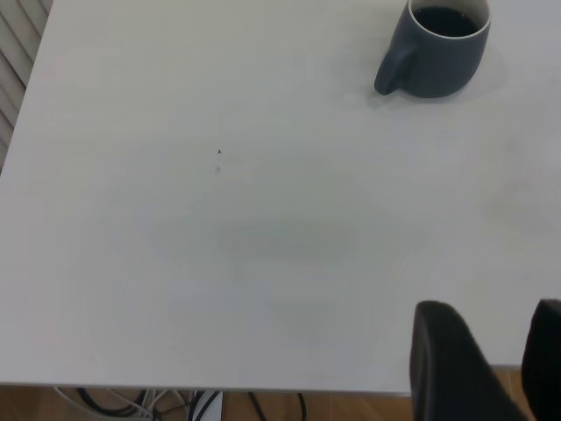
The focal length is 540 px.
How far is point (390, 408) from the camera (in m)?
1.24
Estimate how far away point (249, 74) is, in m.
0.60
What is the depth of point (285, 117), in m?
0.57
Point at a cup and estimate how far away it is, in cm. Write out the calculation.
Location: (438, 48)
Opposite edges: (388, 49), (484, 49)
Size in pixels = 484 - 388 = 96 px
True size: about 9.5 cm
Depth = focal length * true size / size in pixels = 540 * 9.5 / 96 = 53.4 cm
